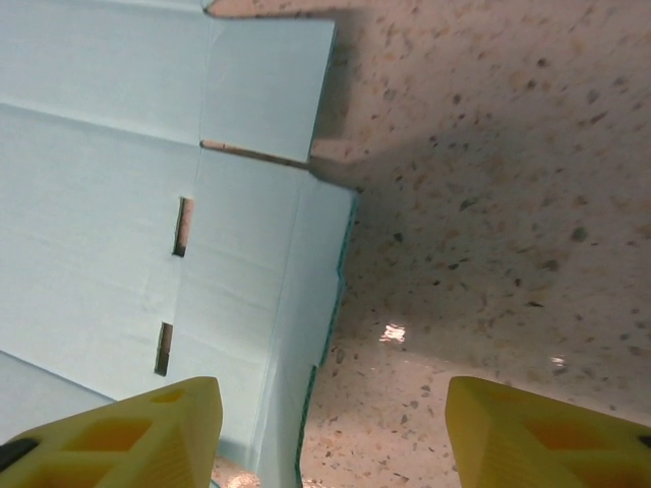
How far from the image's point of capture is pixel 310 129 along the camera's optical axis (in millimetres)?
115

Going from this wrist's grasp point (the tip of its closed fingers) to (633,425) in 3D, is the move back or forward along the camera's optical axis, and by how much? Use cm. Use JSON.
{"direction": "back", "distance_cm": 2.7}

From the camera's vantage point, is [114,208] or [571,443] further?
[114,208]

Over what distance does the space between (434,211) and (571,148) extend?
36 millimetres

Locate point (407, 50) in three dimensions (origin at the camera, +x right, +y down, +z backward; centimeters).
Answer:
(2.1, -5.2, -10.5)

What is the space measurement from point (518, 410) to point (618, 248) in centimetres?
5.5

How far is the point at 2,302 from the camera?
0.170 metres

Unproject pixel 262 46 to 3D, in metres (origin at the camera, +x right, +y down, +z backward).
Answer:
(-0.019, -0.059, -0.116)

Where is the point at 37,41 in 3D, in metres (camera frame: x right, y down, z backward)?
(-0.103, -0.074, -0.140)

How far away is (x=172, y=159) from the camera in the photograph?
0.431 ft

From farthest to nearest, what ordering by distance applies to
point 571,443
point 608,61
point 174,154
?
point 174,154 → point 608,61 → point 571,443

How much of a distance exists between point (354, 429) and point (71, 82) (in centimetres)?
15.3

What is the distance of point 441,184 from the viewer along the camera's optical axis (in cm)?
10.8

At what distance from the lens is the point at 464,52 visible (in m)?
0.101

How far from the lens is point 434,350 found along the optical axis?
0.384 feet

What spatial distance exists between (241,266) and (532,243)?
86 millimetres

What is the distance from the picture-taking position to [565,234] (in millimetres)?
102

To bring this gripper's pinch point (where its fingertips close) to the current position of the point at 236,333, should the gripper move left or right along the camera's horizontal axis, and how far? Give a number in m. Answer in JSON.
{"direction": "left", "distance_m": 0.032}

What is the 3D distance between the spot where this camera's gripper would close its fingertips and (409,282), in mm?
40

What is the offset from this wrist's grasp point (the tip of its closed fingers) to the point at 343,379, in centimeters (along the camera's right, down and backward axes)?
(0.4, 0.7, -3.3)

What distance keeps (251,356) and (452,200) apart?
0.082 m

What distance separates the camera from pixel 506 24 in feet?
0.318

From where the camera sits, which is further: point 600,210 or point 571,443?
point 600,210

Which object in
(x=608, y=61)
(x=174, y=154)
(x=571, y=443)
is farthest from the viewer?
(x=174, y=154)

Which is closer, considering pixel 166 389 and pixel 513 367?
pixel 166 389

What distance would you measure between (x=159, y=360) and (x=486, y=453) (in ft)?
0.394

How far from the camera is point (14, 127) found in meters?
0.150
